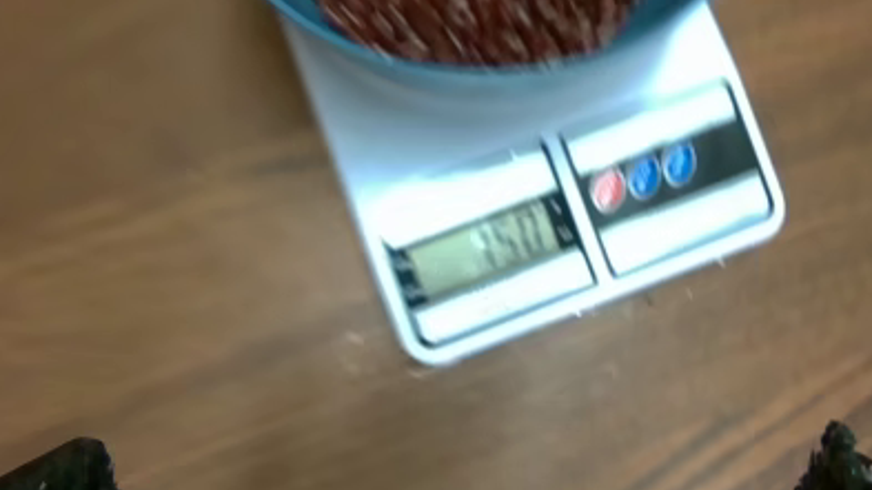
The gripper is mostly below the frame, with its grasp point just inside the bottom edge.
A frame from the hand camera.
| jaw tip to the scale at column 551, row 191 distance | 7 inches |
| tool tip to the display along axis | 6 inches |
